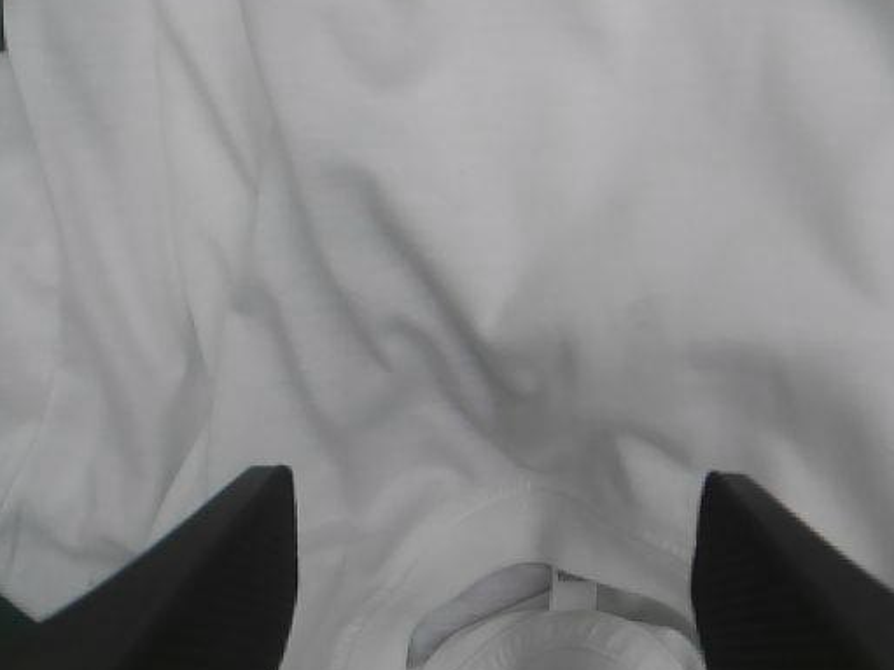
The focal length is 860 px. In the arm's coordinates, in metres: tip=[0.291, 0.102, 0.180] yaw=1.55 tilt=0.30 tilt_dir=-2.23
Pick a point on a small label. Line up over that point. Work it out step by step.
Small label: at (574, 583)
Spot straight below the gripper: (582, 371)
Offset right in the picture: about -0.001 m
Offset up in the picture: about -0.060 m
Picture right, in the arm's axes = (cos(yaw), sin(yaw)) = (cos(1.55), sin(1.55)) = (0.021, 1.000)
Picture up, in the arm's axes = (-sin(yaw), cos(yaw)) = (-1.000, 0.021)
Move = offset right * picture right + offset up * picture up = -0.001 * (0.021, 1.000) + (-0.060) * (-1.000, 0.021) = (0.060, -0.002) m
Target = tip + move = (0.291, 0.102) + (0.060, -0.002) = (0.351, 0.100) m
Length of the move = sqrt(0.060^2 + (-0.002)^2) = 0.060 m
Already lined up (within 0.02 m)? 0.060 >= 0.02, so no
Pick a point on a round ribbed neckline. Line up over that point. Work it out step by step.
Round ribbed neckline: at (455, 544)
Spot straight below the gripper: (582, 371)
Offset right in the picture: about -0.032 m
Offset up in the picture: about -0.052 m
Picture right, in the arm's axes = (cos(yaw), sin(yaw)) = (cos(1.55), sin(1.55)) = (0.021, 1.000)
Picture up, in the arm's axes = (-sin(yaw), cos(yaw)) = (-1.000, 0.021)
Move = offset right * picture right + offset up * picture up = -0.032 * (0.021, 1.000) + (-0.052) * (-1.000, 0.021) = (0.051, -0.033) m
Target = tip + move = (0.291, 0.102) + (0.051, -0.033) = (0.342, 0.069) m
Length of the move = sqrt(0.051^2 + (-0.033)^2) = 0.061 m
Already lined up (within 0.02 m)? 0.061 >= 0.02, so no
